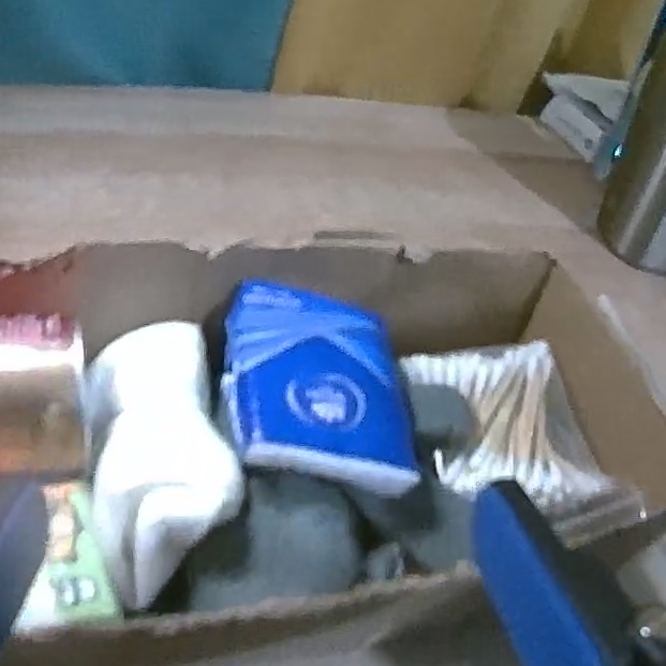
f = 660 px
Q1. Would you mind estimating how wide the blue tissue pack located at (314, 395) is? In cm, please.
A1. 5.9

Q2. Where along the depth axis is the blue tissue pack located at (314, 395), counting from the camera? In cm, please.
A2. 19.1

